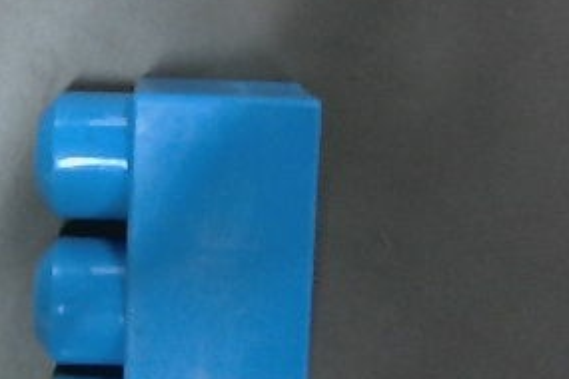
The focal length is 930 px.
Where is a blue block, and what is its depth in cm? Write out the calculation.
Pixel: (190, 308)
Edge pixels: (37, 307), (308, 318)
Size in the image = sqrt((308 - 37)^2 + (318 - 307)^2) = 271 px
Real size ≈ 5.6 cm
Depth = focal length * real size / size in the image = 930 * 5.6 / 271 = 19.2 cm
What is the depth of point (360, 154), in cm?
21.3
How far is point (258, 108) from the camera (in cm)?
18.1
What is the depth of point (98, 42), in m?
0.210
